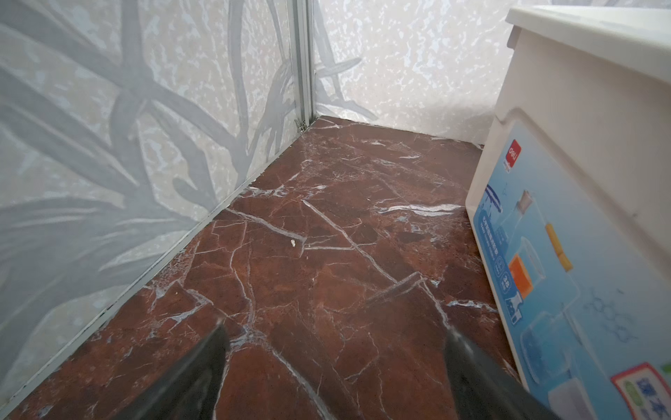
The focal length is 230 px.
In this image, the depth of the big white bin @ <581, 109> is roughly 11.8cm.
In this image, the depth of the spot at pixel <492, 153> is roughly 21.1cm.
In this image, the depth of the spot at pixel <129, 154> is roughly 22.9cm.
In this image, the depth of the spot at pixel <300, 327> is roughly 18.2cm.
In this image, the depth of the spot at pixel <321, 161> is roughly 34.7cm.
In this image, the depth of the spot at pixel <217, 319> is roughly 18.6cm.
